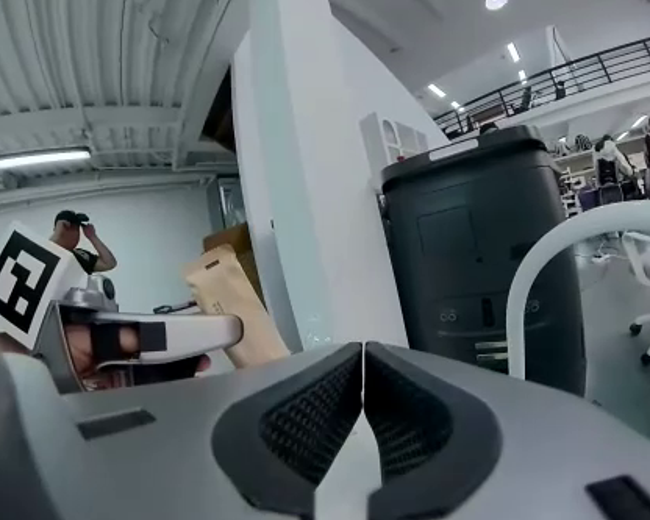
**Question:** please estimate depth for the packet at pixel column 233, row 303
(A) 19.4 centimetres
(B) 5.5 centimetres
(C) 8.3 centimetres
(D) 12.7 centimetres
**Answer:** (A) 19.4 centimetres

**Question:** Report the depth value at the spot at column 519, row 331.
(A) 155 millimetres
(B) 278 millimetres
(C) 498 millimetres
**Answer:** (A) 155 millimetres

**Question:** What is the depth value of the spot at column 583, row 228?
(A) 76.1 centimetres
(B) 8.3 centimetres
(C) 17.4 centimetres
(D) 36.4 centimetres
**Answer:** (B) 8.3 centimetres

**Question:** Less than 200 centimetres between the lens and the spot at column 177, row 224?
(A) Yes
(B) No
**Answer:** (B) No

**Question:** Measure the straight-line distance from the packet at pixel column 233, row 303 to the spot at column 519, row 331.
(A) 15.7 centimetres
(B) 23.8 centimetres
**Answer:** (B) 23.8 centimetres

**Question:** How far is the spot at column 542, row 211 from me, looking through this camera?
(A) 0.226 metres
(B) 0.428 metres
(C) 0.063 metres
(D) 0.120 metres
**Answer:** (B) 0.428 metres

